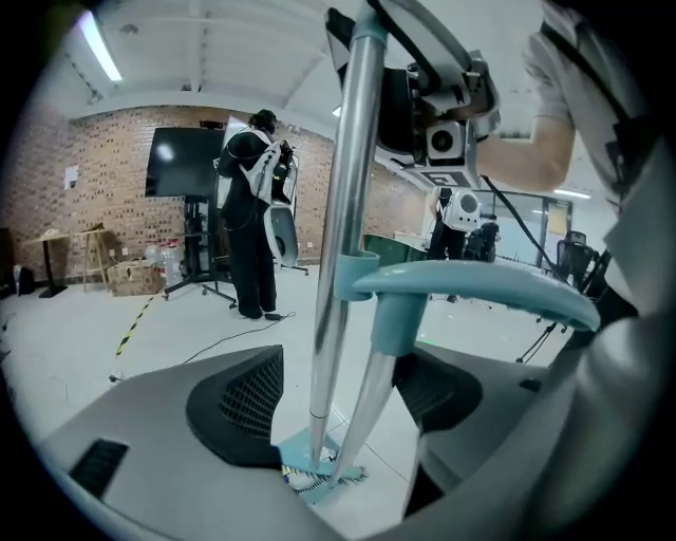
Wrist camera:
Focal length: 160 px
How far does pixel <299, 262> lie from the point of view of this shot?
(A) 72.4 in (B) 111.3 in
(B)
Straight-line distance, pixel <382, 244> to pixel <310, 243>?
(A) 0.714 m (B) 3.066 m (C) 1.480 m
(C)
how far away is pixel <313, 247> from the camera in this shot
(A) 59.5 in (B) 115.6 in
(B)
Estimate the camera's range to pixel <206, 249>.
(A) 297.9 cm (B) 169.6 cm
(B)
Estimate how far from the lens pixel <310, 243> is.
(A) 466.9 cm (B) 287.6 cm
(B)
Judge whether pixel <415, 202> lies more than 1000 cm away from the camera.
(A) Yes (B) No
(B)
